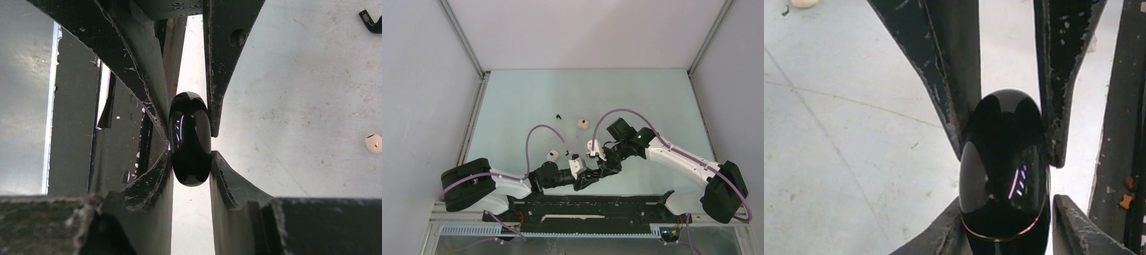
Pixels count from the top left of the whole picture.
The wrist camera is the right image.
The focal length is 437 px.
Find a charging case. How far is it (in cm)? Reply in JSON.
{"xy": [1005, 182], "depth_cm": 11.2}
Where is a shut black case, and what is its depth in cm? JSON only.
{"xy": [1005, 151], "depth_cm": 11.6}
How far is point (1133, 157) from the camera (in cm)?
30.0
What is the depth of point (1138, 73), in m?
0.344
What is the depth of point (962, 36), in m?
0.115
